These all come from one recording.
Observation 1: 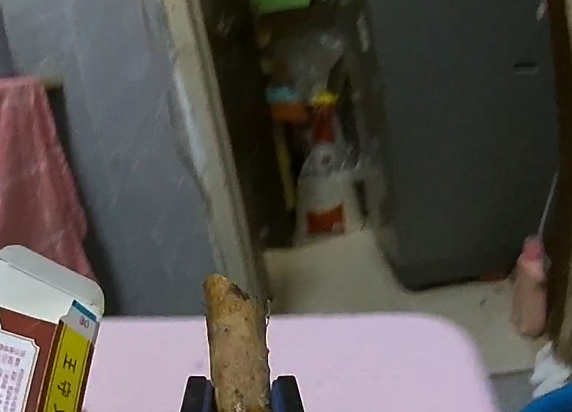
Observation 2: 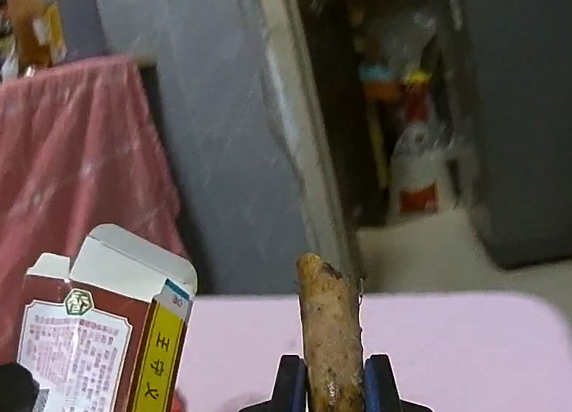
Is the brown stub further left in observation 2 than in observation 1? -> No.
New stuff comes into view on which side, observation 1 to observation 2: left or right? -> Left.
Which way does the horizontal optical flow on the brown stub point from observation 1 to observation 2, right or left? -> Right.
